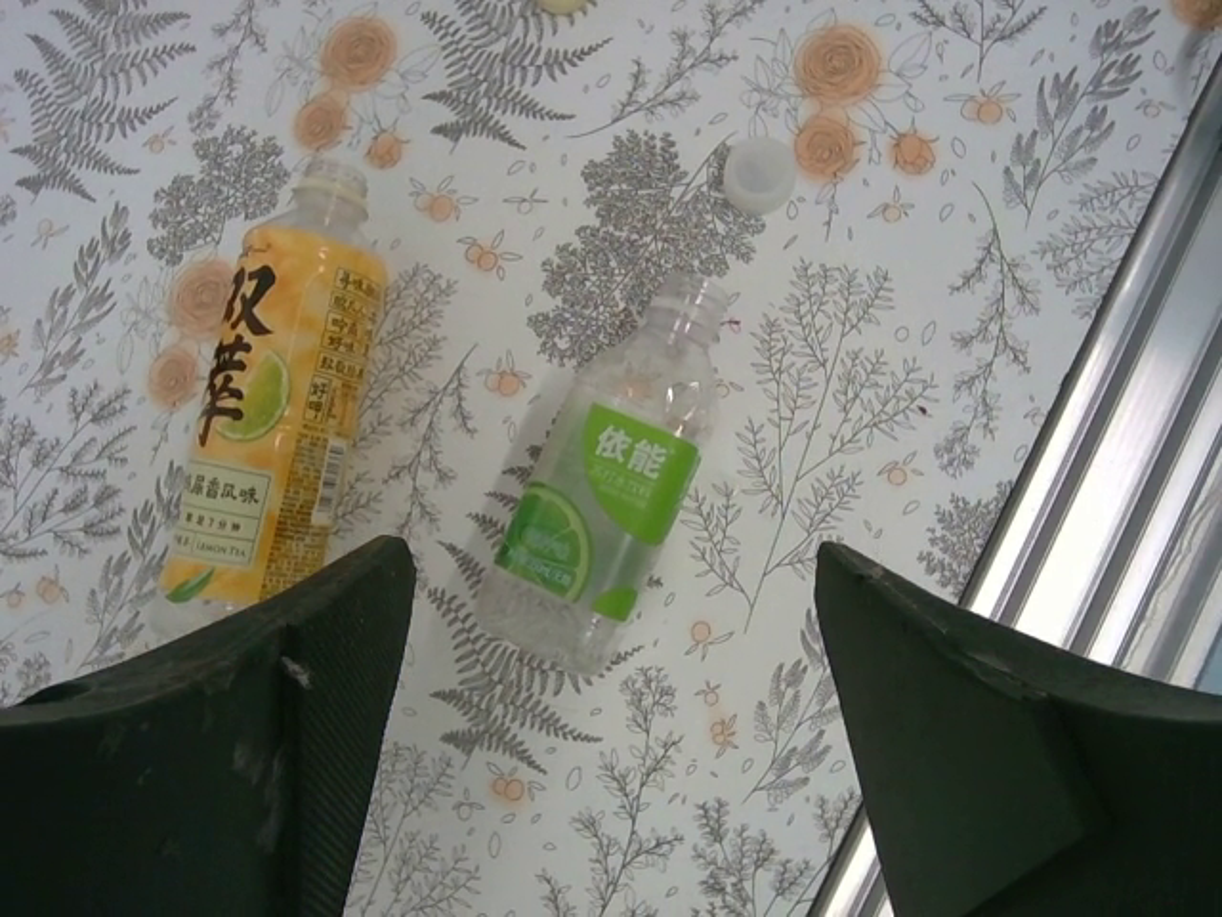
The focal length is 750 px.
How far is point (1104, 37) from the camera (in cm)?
33.2
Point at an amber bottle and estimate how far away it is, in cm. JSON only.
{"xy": [266, 430], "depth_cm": 29.5}
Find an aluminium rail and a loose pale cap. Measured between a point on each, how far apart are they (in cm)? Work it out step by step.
Aluminium rail: pixel (1127, 459), depth ≈ 30.9 cm
Loose pale cap: pixel (757, 170), depth ≈ 34.4 cm
Offset in the image plane ≈ 19.9 cm
Depth offset = 34.4 - 30.9 = 3.5 cm
Distance = √(offset in the image plane² + depth offset²) = √(19.9² + 3.5²) = 20.2 cm
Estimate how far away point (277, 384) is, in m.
0.297
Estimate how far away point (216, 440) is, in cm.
29.5
